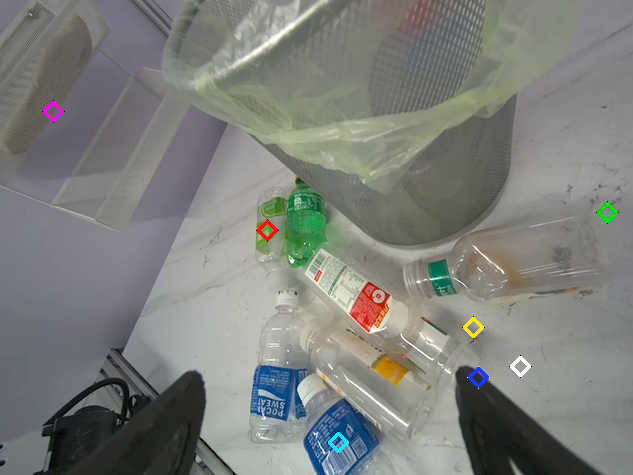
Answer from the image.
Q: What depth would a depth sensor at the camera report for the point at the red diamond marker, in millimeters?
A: 423 mm
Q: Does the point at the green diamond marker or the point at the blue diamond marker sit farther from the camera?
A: The point at the green diamond marker
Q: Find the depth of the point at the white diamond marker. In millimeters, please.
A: 239 mm
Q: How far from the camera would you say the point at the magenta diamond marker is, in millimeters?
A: 454 mm
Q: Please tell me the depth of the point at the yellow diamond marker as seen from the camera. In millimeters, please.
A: 272 mm
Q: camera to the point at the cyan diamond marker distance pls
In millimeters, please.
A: 250 mm
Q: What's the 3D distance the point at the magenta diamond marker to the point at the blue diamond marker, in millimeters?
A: 657 mm
